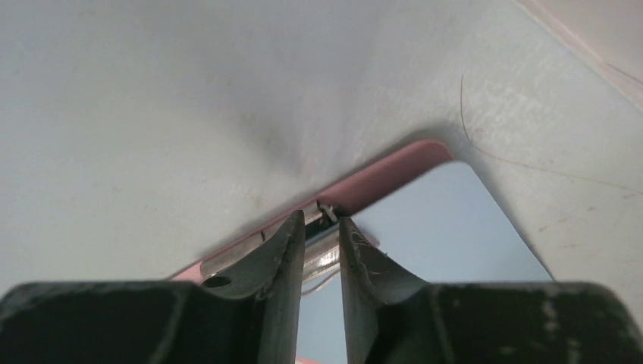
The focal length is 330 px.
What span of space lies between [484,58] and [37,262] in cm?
25.4

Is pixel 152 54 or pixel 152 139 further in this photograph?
pixel 152 139

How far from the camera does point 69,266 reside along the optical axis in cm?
19.3

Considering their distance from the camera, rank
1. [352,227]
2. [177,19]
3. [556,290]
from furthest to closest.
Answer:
[352,227] > [177,19] > [556,290]

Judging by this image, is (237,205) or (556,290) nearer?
(556,290)

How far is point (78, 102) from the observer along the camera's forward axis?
4.82 inches

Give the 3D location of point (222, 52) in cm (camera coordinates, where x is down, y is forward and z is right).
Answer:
(-4.6, 11.3, -3.5)

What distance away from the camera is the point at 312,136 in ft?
0.460

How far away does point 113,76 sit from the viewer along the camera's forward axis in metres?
0.116

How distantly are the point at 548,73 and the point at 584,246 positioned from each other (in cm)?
15.1

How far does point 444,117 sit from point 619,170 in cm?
10.8

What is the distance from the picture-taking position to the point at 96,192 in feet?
0.504

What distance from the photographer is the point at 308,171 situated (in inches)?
6.03

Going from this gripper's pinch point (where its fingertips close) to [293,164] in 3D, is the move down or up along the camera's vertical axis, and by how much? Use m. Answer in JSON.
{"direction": "up", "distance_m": 0.026}

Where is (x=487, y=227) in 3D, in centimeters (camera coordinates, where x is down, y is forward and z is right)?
(2.6, 19.2, 9.8)

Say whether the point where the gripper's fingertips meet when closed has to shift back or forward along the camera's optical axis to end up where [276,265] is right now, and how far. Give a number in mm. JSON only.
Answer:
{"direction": "back", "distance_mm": 61}

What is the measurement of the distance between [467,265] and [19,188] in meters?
0.255

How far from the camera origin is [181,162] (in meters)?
0.145

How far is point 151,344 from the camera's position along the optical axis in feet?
0.105

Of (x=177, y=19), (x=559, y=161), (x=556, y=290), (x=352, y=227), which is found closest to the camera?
(x=556, y=290)

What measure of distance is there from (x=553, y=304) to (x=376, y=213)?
0.467 feet

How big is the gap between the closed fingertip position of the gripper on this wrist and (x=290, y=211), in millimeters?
25

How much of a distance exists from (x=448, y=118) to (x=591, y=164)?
3.45 inches

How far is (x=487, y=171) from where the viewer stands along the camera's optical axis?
6.35 inches

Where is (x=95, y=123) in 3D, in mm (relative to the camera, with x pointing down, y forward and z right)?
(-24, 129, -91)

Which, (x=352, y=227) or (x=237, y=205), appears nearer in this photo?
(x=352, y=227)

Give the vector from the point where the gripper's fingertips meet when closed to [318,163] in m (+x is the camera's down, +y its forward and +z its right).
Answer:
(-0.027, 0.001, 0.000)
